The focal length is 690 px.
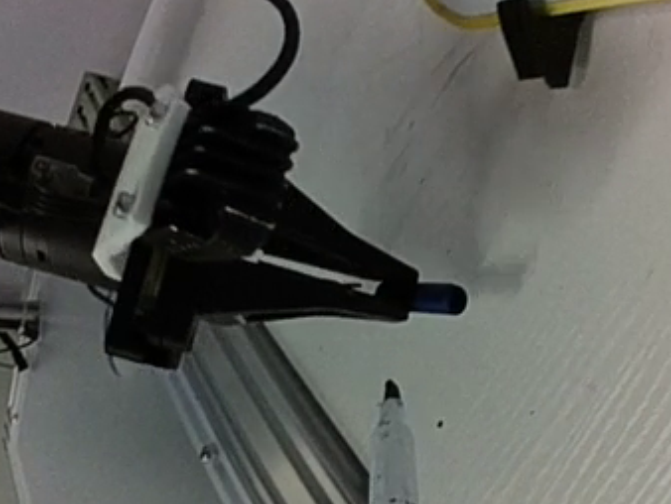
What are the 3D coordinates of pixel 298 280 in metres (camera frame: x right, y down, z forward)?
(-0.013, 0.010, 0.235)

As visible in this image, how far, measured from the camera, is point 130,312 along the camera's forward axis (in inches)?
8.55

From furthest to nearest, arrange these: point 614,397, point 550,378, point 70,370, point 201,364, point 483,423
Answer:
point 70,370
point 201,364
point 483,423
point 550,378
point 614,397

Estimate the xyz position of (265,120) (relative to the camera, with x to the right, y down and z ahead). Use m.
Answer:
(-0.017, -0.031, 0.157)

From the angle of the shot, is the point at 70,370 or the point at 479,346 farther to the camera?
the point at 70,370

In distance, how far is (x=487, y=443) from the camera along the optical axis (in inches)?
10.29

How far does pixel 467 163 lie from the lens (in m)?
0.292

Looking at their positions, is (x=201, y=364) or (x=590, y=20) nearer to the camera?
(x=590, y=20)

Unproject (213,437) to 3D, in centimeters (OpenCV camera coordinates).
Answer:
(-7.7, 11.4, 41.1)

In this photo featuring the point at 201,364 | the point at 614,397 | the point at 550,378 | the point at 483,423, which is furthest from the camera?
the point at 201,364

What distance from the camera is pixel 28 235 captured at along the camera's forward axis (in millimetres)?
232

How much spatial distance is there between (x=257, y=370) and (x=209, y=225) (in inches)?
9.63

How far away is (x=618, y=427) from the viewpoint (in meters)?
0.216

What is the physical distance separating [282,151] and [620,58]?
151 millimetres

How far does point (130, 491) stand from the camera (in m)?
0.526

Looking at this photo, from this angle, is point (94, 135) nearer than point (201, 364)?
Yes

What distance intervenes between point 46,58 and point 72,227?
1.739 ft

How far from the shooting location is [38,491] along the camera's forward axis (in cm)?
77.1

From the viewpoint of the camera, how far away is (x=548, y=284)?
250 millimetres

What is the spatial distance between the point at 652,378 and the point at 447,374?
0.312 feet

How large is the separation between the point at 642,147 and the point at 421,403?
0.473 ft

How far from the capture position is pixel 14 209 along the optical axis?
0.228m

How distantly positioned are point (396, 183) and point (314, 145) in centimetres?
7.8
